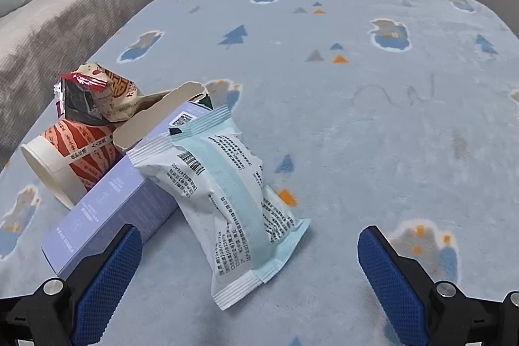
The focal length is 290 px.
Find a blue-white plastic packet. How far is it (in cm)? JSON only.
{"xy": [246, 230], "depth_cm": 14.9}
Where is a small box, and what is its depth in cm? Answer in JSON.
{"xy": [125, 195], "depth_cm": 16.1}
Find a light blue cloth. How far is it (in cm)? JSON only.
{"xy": [372, 102], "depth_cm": 24.1}
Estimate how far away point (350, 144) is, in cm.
21.5
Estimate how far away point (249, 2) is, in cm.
43.2
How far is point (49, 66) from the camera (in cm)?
56.5
